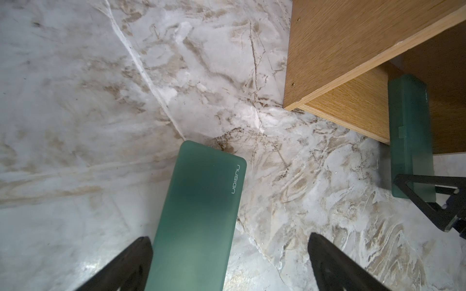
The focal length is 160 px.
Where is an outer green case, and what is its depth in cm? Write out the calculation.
Position in the image: (191, 246)
Edges: (161, 214), (234, 229)
Size in pixels = √((234 − 161)² + (229 − 214)²) = 75 px
Actual size ≈ 6.3 cm
Depth = focal length × actual size / size in pixels = 160 × 6.3 / 75 = 13.4 cm
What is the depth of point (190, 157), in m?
0.146
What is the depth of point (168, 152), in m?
0.165
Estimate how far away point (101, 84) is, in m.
0.151
